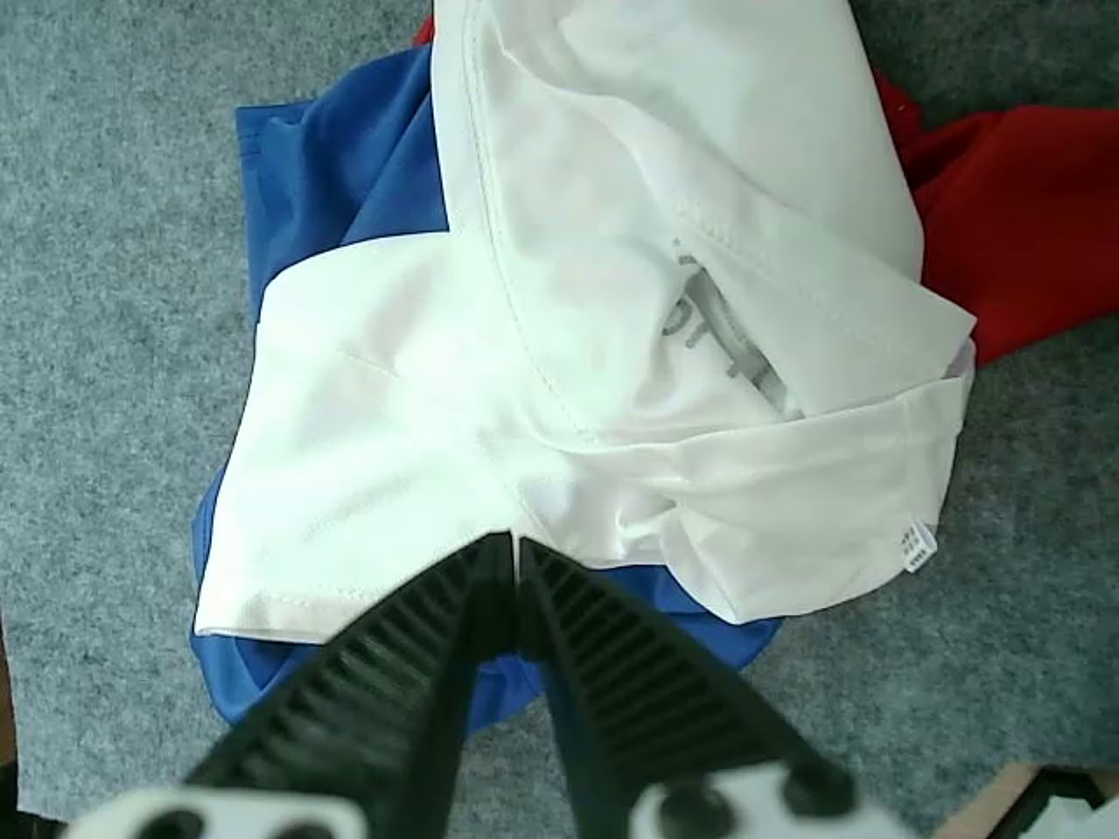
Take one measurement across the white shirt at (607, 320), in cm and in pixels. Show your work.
True size ≈ 20.9 cm
Opposite edges: (261, 320), (971, 320)
Size in the image = 971 − 261 = 710 px
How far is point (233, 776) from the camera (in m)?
0.08
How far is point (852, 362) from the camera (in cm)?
20.1
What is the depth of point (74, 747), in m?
0.37
